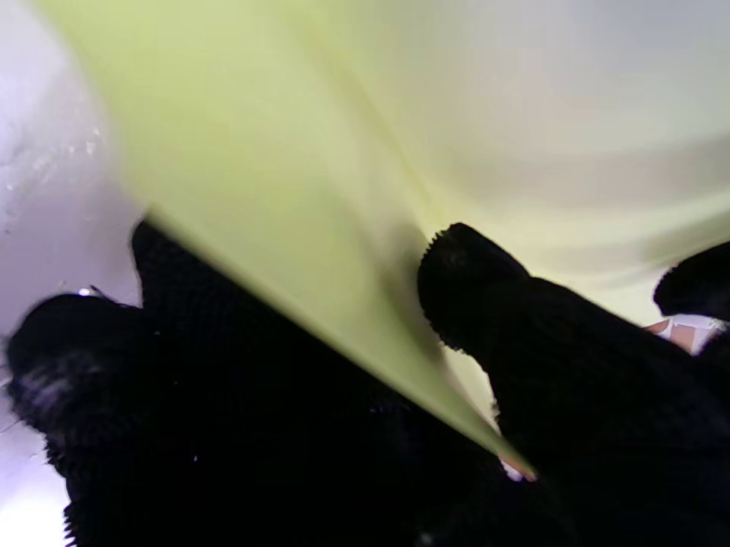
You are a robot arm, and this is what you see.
Which of these two is further from the camera: the spot at pixel (42, 94), the spot at pixel (602, 336)?

spot at pixel (42, 94)

Distance of the spot at pixel (87, 102) from the lens? [cm]

9.9

What's the camera depth reading for the spot at pixel (89, 474)? [cm]

7.6

Camera distance of the spot at pixel (26, 211)? [cm]

9.4

How far does the camera sit from the spot at pixel (17, 200)? [cm]

9.3

